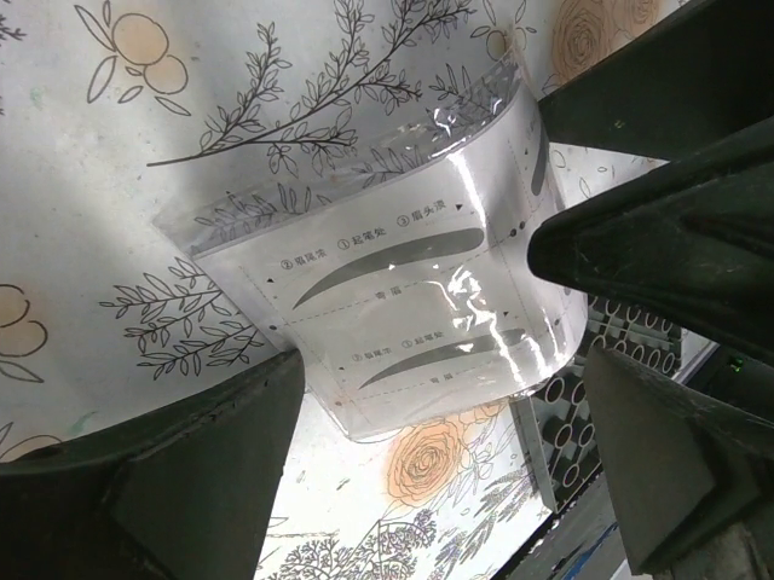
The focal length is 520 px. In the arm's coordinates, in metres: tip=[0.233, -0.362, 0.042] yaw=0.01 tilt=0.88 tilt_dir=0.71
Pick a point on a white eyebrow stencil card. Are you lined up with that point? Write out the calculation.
White eyebrow stencil card: at (417, 303)
Spot straight below the gripper: (441, 361)
Offset right in the image ~ -0.009 m
Offset up in the image ~ 0.020 m
Image right, in the arm's axes = (cos(yaw), sin(yaw)) = (cos(0.01), sin(0.01)) = (1.000, 0.010)
Image up, in the arm's axes = (-sin(yaw), cos(yaw)) = (-0.010, 1.000)
Move = offset right * image right + offset up * image up = -0.009 * (1.000, 0.010) + 0.020 * (-0.010, 1.000) = (-0.009, 0.020) m
New position = tip + move = (0.233, -0.362) + (-0.009, 0.020) = (0.224, -0.342) m
Length of the move = sqrt((-0.009)**2 + 0.020**2) = 0.022 m
Lined up (within 0.02 m)? 0.022 >= 0.02, so no
